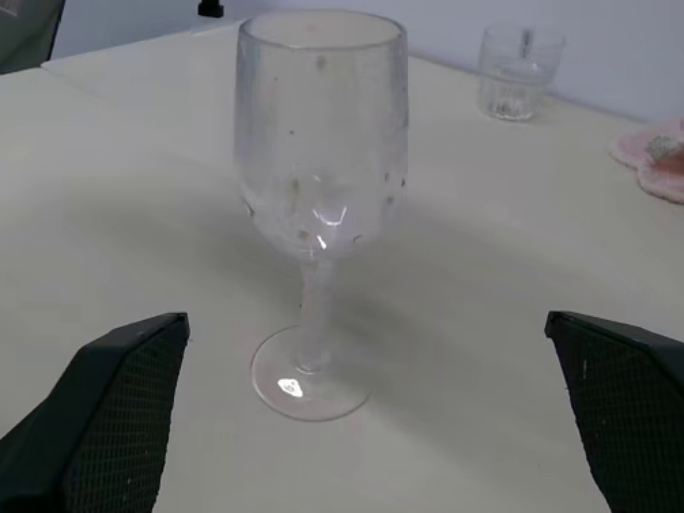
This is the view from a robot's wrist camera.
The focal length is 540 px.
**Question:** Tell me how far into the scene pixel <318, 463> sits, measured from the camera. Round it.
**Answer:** Approx. 25 centimetres.

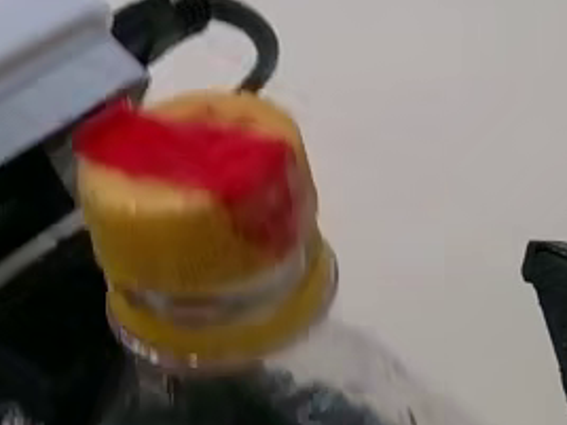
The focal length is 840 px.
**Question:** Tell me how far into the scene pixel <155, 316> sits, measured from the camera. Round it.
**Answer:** Approx. 11 centimetres.

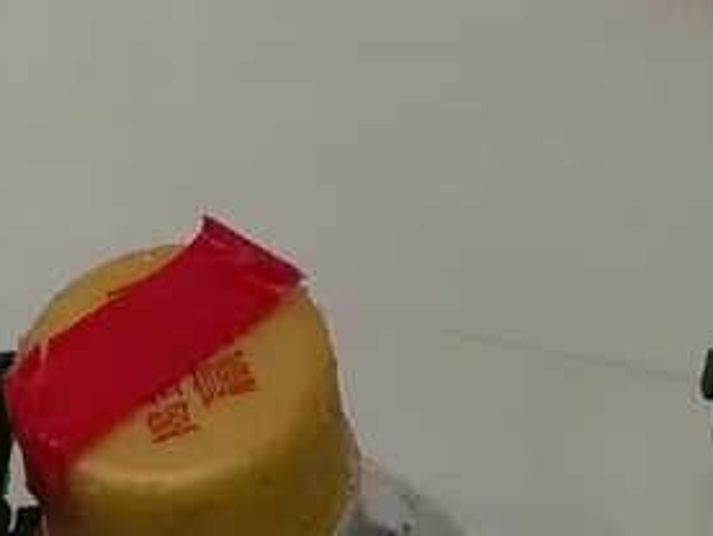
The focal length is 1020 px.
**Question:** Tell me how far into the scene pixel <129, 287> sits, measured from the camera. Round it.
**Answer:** Approx. 9 centimetres.

